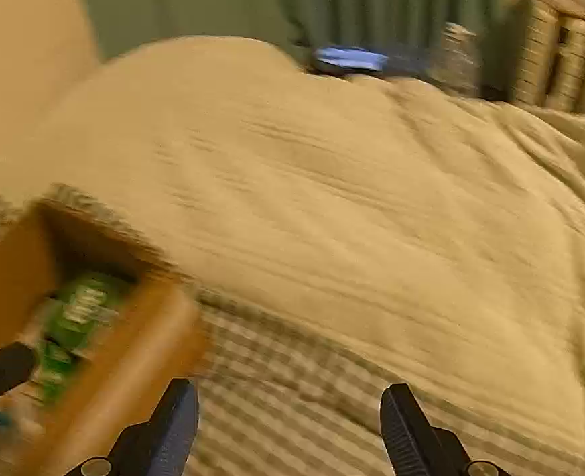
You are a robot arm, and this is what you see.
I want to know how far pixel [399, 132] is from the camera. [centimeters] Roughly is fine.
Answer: 60 centimeters.
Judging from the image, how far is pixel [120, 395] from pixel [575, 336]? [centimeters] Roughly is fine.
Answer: 46 centimeters.
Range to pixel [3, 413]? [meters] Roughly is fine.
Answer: 0.27 meters.
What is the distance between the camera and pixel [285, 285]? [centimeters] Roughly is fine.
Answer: 43 centimeters.
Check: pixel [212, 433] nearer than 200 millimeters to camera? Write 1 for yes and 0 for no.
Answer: 0
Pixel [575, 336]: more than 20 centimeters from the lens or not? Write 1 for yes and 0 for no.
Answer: 1
